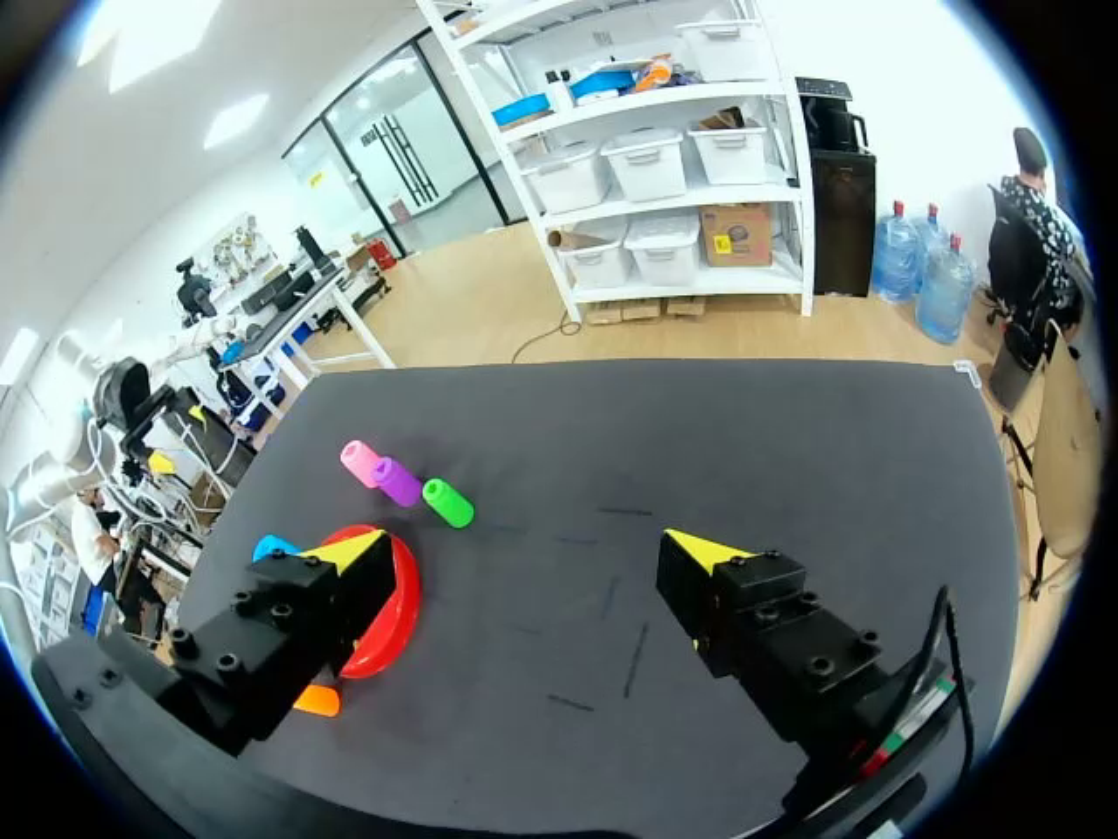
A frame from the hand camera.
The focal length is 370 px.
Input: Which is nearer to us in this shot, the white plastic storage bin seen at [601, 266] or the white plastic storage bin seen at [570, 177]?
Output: The white plastic storage bin seen at [570, 177]
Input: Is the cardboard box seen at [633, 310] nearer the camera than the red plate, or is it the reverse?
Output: The red plate
